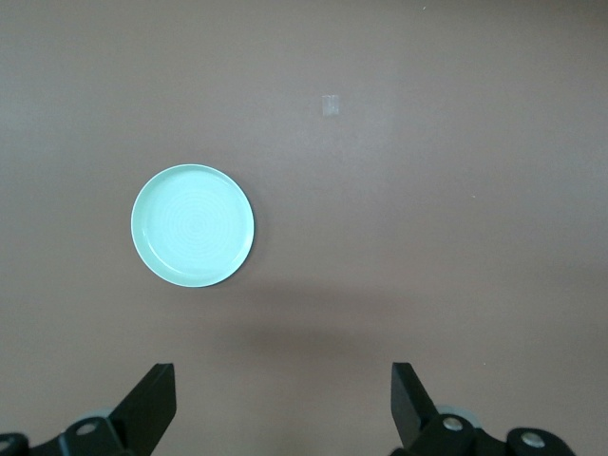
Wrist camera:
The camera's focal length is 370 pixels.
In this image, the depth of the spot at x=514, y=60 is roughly 54.3 cm.
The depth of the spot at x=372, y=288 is 57.4 cm.
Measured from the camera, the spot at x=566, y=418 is 59.2 cm away.
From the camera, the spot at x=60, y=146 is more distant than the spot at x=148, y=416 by 43.2 cm.
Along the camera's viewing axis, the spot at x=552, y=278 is 57.2 cm out.
